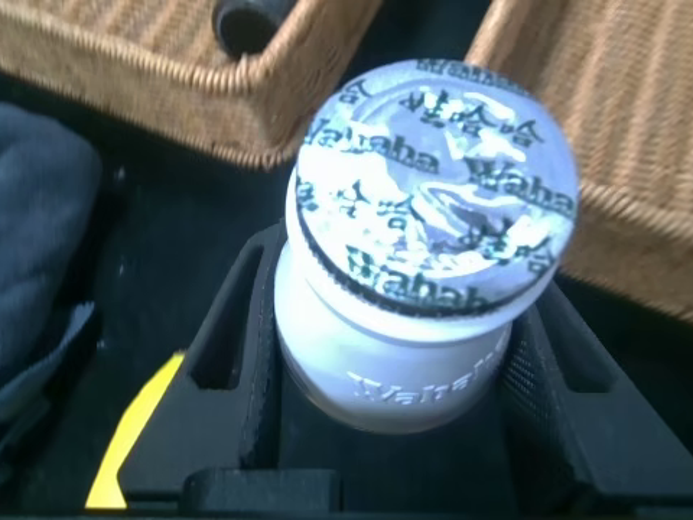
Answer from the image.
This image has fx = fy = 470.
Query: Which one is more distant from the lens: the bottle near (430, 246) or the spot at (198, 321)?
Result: The spot at (198, 321).
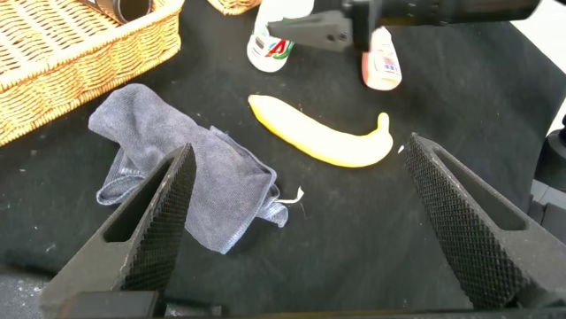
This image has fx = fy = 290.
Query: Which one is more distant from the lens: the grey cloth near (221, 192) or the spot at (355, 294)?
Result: The spot at (355, 294).
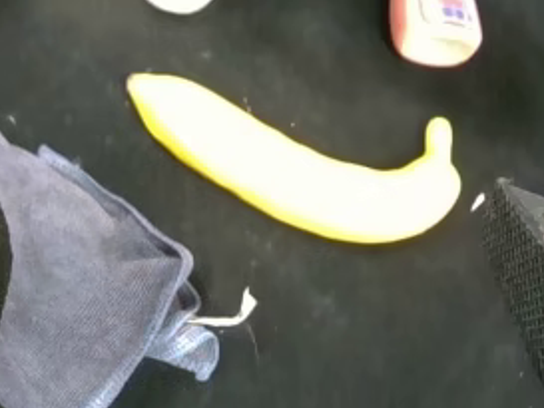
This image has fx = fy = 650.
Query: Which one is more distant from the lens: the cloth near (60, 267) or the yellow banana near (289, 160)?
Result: The yellow banana.
